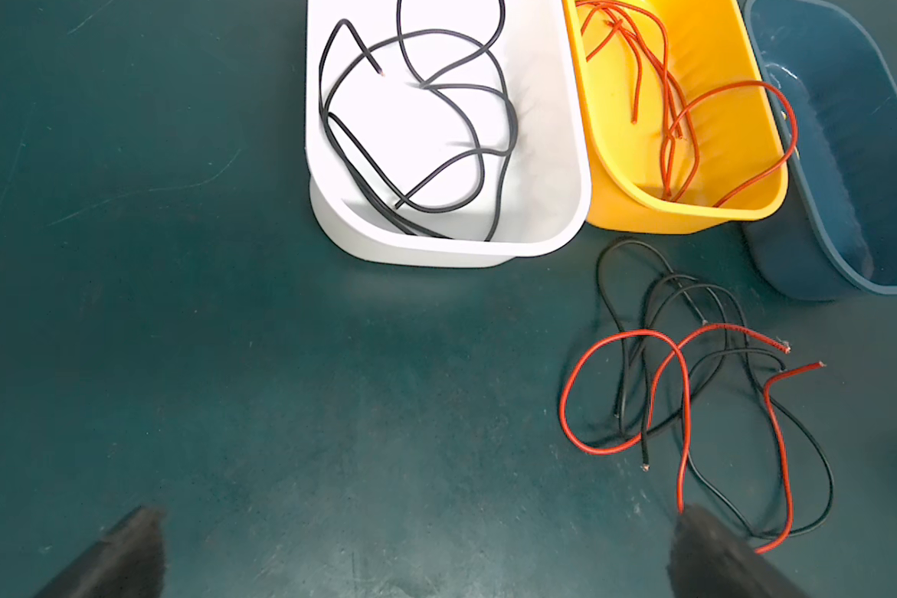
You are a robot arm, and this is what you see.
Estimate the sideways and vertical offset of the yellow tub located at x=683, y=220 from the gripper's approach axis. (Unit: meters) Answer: 0.178 m to the right, then 0.044 m down
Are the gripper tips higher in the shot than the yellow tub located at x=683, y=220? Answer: no
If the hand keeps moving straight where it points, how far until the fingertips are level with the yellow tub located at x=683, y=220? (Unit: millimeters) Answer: 240 mm
